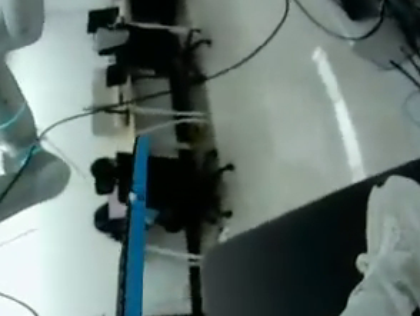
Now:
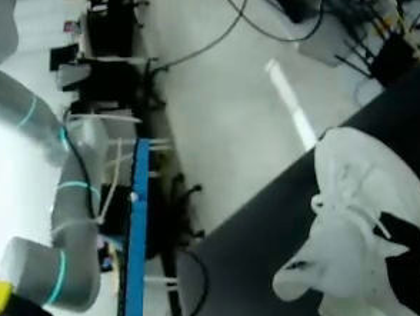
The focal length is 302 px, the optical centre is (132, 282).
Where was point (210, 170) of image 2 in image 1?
[245, 151]
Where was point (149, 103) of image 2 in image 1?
[188, 75]
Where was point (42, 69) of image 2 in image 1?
[78, 31]
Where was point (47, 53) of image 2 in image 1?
[85, 15]
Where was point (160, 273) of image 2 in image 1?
[183, 248]
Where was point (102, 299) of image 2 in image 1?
hidden
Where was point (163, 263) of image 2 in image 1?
[187, 238]
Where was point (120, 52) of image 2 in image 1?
[162, 19]
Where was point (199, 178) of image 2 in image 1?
[232, 157]
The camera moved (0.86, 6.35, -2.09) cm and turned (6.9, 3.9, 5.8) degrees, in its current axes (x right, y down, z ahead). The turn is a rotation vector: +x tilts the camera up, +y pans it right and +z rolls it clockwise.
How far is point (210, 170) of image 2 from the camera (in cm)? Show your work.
Same point in image 1: (245, 151)
Lens distortion: too large to triangulate
Estimated depth ≈ 214.2 cm
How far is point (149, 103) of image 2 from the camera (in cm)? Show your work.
Same point in image 1: (188, 75)
Lens distortion: too large to triangulate
Estimated depth ≈ 306.7 cm
